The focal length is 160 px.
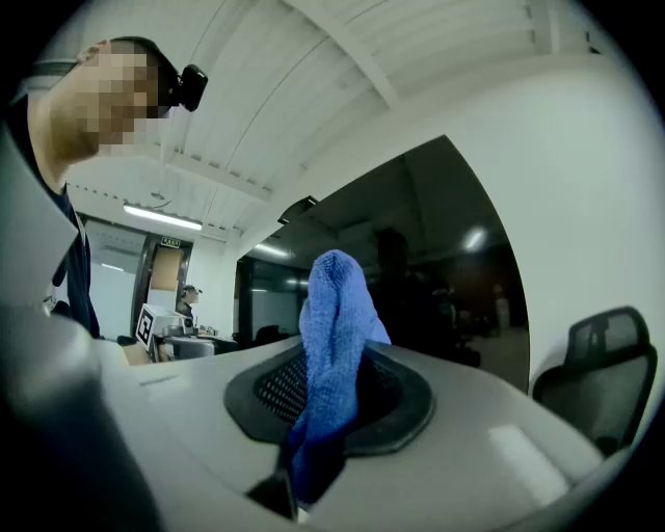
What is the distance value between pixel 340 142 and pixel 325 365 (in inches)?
65.25

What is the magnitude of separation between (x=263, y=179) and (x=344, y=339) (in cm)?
216.9

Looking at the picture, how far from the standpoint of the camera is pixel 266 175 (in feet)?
5.498

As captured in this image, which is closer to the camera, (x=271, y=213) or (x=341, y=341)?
(x=341, y=341)

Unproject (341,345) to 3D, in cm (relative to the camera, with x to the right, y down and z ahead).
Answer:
(0.4, 4.5, 7.9)

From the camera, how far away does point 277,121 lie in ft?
3.523

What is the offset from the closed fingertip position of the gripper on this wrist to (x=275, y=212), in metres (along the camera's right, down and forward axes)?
(-0.692, -0.664, 1.690)

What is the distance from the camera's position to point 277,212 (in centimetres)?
175.3

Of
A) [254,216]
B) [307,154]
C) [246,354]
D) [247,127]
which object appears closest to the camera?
[246,354]

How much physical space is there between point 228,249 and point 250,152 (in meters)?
1.946

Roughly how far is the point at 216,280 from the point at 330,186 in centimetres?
274.0

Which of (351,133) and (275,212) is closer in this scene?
(351,133)

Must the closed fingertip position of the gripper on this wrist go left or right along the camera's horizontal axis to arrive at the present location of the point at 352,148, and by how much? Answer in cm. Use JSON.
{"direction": "right", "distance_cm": 16.8}

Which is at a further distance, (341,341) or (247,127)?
(247,127)

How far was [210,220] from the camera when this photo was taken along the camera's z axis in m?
2.390

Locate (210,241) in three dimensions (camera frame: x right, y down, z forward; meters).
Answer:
(-2.405, -0.413, 2.599)

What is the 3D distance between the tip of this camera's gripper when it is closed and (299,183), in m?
1.759

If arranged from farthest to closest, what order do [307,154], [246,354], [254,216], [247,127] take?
[254,216], [307,154], [247,127], [246,354]

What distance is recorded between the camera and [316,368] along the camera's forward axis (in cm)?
7.3

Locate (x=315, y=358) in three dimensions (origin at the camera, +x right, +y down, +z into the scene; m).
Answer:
(-0.009, 0.051, 0.075)

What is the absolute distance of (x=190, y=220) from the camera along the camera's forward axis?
168.1 cm

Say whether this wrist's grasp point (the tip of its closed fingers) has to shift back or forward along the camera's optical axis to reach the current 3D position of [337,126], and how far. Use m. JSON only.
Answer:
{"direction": "forward", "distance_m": 1.071}

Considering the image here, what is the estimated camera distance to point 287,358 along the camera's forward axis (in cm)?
7.2

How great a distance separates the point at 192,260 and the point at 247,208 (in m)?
1.455

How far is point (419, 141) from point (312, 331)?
45.80 inches

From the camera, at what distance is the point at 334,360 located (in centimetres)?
7.6

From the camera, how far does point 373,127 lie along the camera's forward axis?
101.0 centimetres
